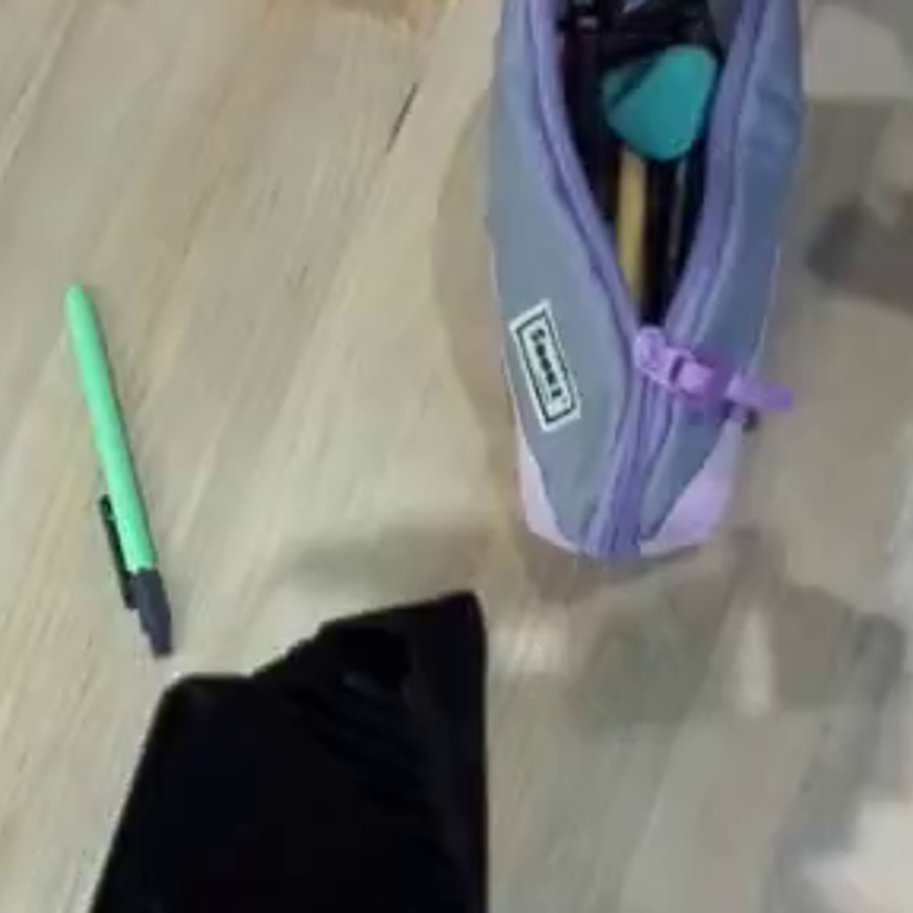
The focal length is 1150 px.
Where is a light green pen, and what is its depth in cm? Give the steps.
Location: (112, 467)
Edge pixels: (70, 286), (157, 653)
Span in pixels = √((157 − 70)² + (653 − 286)²) = 377 px
Physical span ≈ 14.4 cm
Distance = focal length × physical span / span in pixels = 1150 × 14.4 / 377 = 43.9 cm
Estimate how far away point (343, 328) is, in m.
0.438
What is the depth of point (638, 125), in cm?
40.9
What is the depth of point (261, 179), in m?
0.445
